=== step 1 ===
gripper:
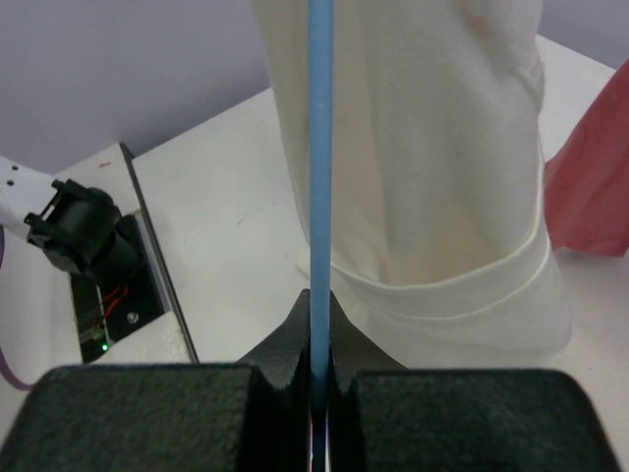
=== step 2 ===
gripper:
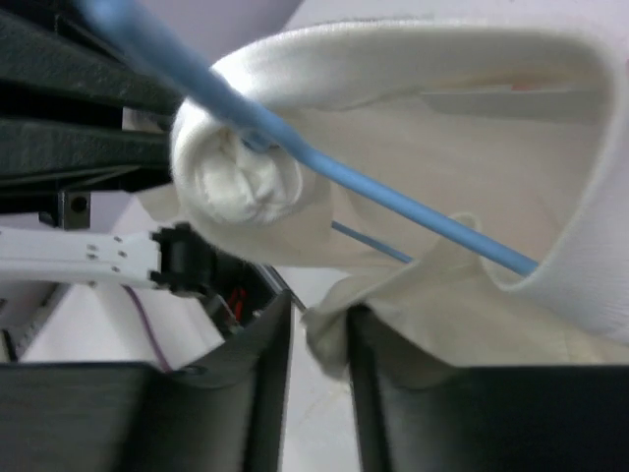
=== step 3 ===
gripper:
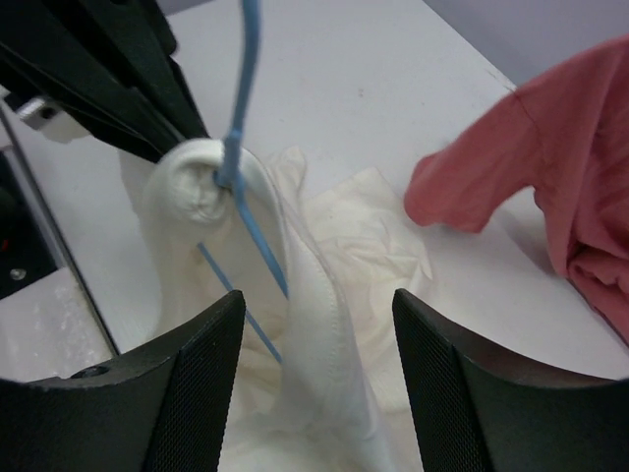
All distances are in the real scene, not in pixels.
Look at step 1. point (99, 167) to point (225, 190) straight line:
26 cm
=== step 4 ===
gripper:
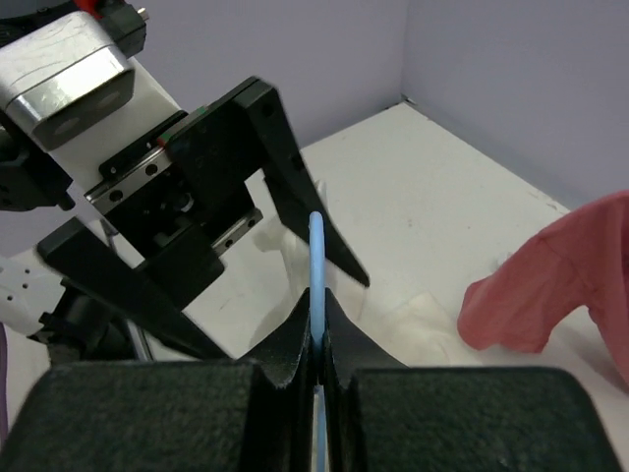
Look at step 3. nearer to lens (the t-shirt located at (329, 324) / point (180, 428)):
Point (180, 428)
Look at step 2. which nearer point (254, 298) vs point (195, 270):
Point (195, 270)
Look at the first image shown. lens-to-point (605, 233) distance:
35 cm
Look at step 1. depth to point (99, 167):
67 cm
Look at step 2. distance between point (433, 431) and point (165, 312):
67 cm
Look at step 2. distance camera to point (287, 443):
49 cm
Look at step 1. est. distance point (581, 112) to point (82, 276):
74 cm
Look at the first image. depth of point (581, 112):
53 cm
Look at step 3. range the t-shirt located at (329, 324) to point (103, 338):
37 cm
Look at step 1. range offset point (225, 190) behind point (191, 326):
12 cm
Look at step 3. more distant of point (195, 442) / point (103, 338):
Point (103, 338)
